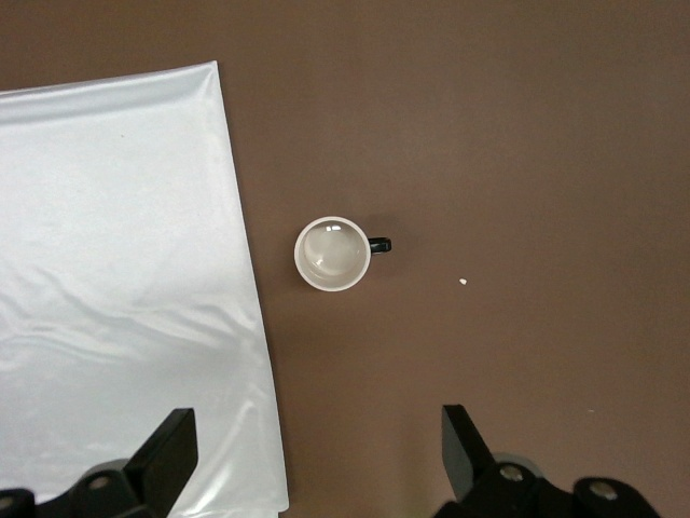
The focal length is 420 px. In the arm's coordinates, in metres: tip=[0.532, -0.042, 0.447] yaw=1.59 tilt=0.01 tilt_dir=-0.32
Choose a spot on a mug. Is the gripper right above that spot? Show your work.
Mug: pixel (334, 250)
Going straight down, the gripper lands at: (337, 265)
Error right in the image ≈ -0.005 m
Error up in the image ≈ 0.020 m
Image right, in the arm's axes = (cos(yaw), sin(yaw)) = (cos(1.59), sin(1.59)) = (-0.019, 1.000)
Image up, in the arm's axes = (-sin(yaw), cos(yaw)) = (-1.000, -0.019)
Move = error right × image right + error up × image up = -0.005 × (-0.019, 1.000) + 0.020 × (-1.000, -0.019) = (-0.020, -0.005) m
Goal = tip + move = (0.532, -0.042) + (-0.020, -0.005) = (0.512, -0.047) m
Length of the move = √((-0.020)² + (-0.005)²) = 0.021 m
Lined up (within 0.02 m)? 0.021 ≥ 0.02, so no
